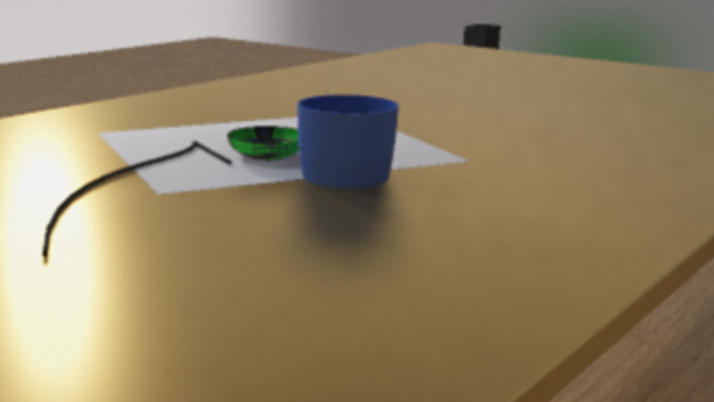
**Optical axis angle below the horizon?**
Approx. 17 degrees

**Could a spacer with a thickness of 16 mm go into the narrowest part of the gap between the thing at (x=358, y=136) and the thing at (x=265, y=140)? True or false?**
True

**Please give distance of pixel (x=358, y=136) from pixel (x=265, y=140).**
Approx. 226 mm

